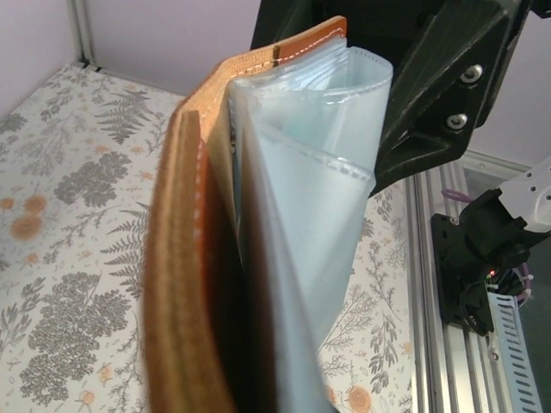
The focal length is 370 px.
[request] Determine whether point (78, 87) is located at a distance greater than 30 cm from the camera.
[reply] yes
[request] Determine whether point (245, 32) is located at a distance greater than 30 cm from the camera.
[reply] yes
[request] Determine whether point (493, 119) is located at a distance greater than 160 cm from the camera.
[reply] no
[request] Determine whether point (498, 289) is located at a distance greater than 120 cm from the camera.
[reply] no
[request] Determine whether point (260, 26) is located at a distance greater than 10 cm from the camera.
[reply] yes
[request] Determine whether point (457, 243) is located at a distance greater than 110 cm from the camera.
[reply] no
[request] Tell me the distance from the viewpoint to point (120, 64). In cm, please.
[reply] around 77.7 cm
